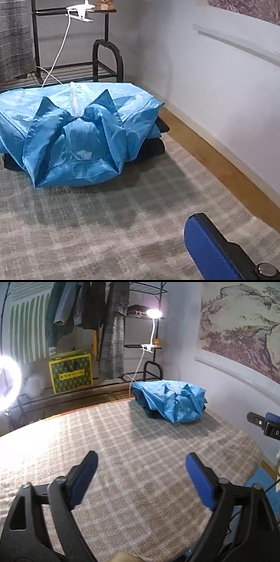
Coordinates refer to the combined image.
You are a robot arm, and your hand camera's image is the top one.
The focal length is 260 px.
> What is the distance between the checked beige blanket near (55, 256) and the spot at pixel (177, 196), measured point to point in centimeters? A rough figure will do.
roughly 23 cm
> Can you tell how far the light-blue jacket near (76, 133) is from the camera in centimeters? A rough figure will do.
roughly 44 cm
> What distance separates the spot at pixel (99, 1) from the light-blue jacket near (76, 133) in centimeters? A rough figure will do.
roughly 91 cm
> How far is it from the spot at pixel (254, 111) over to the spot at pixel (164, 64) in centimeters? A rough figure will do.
roughly 71 cm
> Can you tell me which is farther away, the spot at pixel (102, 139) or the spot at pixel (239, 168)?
the spot at pixel (239, 168)
